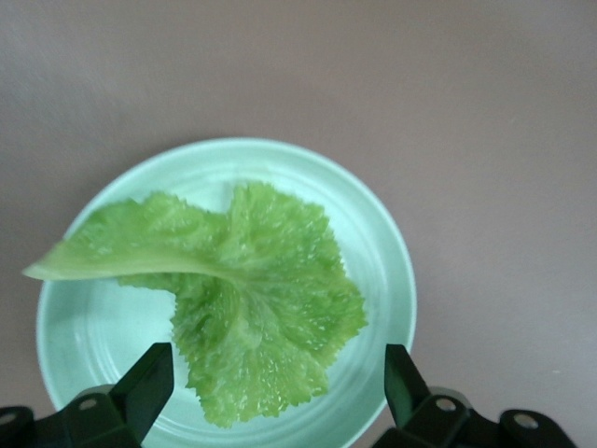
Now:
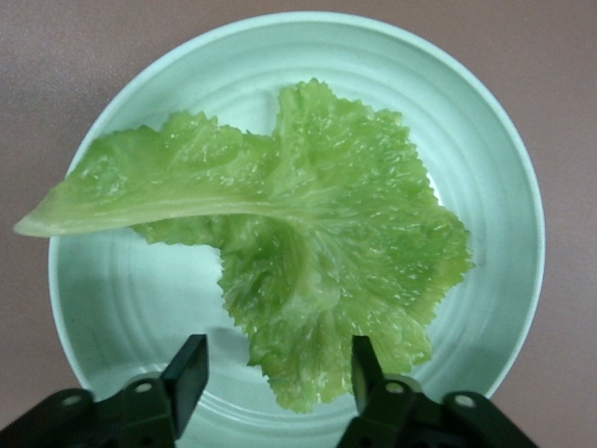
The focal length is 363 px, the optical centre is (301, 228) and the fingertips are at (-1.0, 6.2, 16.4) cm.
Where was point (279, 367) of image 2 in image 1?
[209, 390]
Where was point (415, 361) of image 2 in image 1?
[314, 393]
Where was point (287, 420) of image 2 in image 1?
[212, 435]
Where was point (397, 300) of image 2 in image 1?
[308, 345]
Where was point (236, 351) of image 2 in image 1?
[177, 375]
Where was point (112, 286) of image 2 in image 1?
[85, 317]
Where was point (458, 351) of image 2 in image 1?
[353, 387]
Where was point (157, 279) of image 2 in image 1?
[121, 313]
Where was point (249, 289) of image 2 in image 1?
[194, 327]
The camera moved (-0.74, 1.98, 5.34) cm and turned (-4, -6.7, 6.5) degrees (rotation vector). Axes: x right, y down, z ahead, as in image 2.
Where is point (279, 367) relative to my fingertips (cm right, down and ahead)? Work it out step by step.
In image 1: (209, 390)
Lens distortion: small
Without the rotation = (209, 390) rotated by (4, 6.7, -6.5) degrees = (271, 364)
Disparity in x = 271 − 279 = -8 px, too small to triangulate
Depth by eye ≈ 14.1 cm
Right of the camera = (x − centre x) × depth / focal length = (279 − 301) × 14.1 / 363 = -0.9 cm
Down from the camera = (y − centre y) × depth / focal length = (367 − 228) × 14.1 / 363 = 5.4 cm
Offset = (right, down, depth) − fingertips = (-0.9, 5.4, 14.1) − (-1.0, 6.2, 16.4) = (0.1, -0.8, -2.3) cm
Is that point where the fingertips would close? yes
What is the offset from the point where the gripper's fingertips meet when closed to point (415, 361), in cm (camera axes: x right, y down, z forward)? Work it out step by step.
In image 1: (314, 393)
Lens distortion: small
Without the rotation = (314, 393) rotated by (4, 6.7, -6.5) degrees = (373, 361)
Disparity in x = 373 − 415 = -42 px
Pixels from centre = 373 − 301 = 72 px
Depth = (focal length × move right − pixels from centre × move ahead) / disparity = (363 × (-0.74) − 72 × 5.34) / (-42) = (-268.62 − 384.48) / (-42) = -653.1 / (-42) = 15.6 cm
Right of the camera = (x − centre x) × depth / focal length = (415 − 301) × 15.6 / 363 = 4.9 cm
Down from the camera = (y − centre y) × depth / focal length = (361 − 228) × 15.6 / 363 = 5.7 cm
Offset = (right, down, depth) − fingertips = (4.9, 5.7, 15.6) − (-1.0, 6.2, 16.4) = (5.9, -0.5, -0.8) cm
Is that point where the fingertips would close? no
